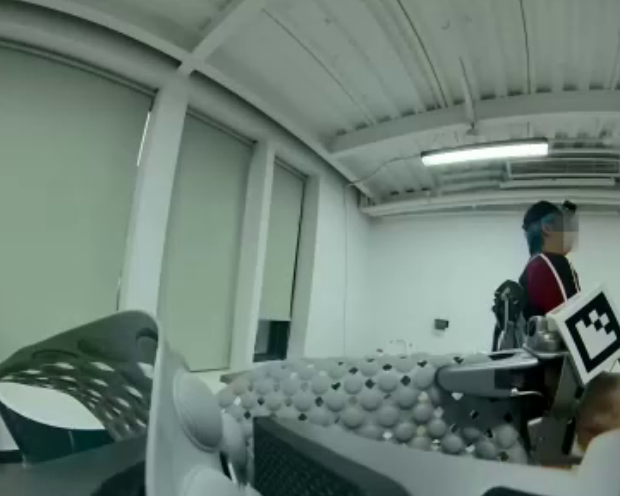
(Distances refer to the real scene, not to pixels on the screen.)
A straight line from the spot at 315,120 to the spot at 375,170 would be 1.20 m long.
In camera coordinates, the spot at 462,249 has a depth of 3.47 m.
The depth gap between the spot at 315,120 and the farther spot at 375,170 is 0.87 m.
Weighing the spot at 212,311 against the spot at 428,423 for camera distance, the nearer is the spot at 428,423.
